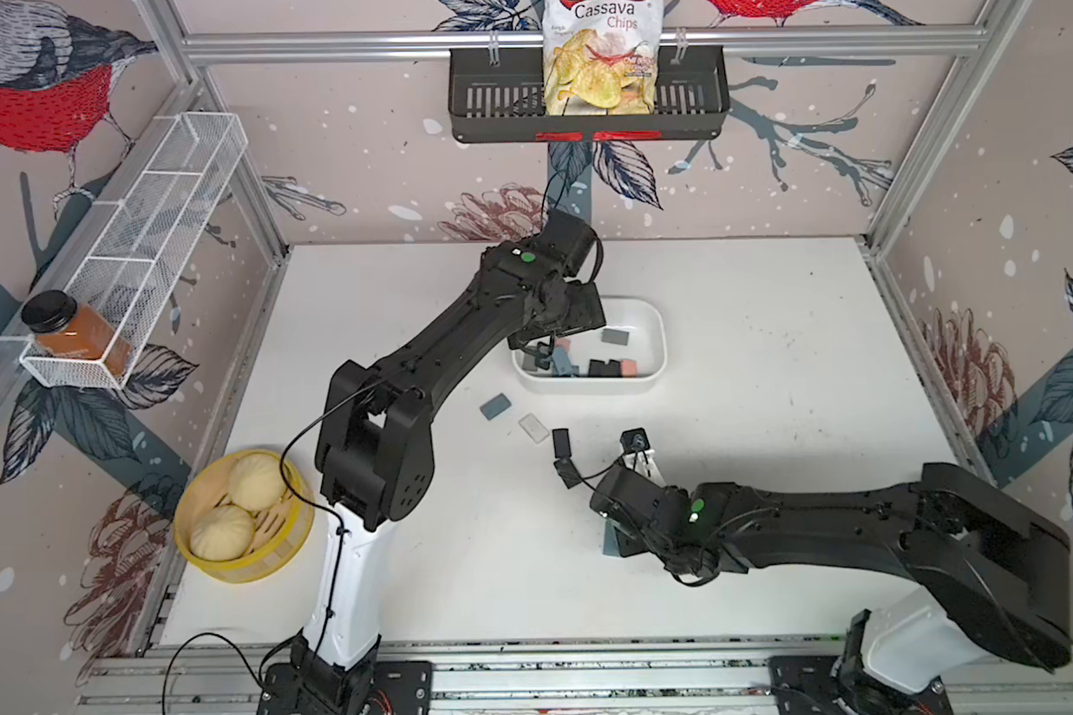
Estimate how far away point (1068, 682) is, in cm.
76.3
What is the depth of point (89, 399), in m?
0.785
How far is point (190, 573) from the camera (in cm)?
83.5
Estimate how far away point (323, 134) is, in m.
1.095
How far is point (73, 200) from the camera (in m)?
0.766
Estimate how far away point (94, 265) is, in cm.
73.3
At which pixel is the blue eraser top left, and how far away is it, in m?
(496, 404), 0.999 m
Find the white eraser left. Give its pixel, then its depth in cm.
(529, 423), 97.8 cm
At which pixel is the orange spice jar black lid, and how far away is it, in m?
(62, 324), 0.603 m
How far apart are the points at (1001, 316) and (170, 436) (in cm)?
126.8
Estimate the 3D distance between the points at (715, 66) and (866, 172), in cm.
44.6
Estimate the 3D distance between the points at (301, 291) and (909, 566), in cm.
103.9
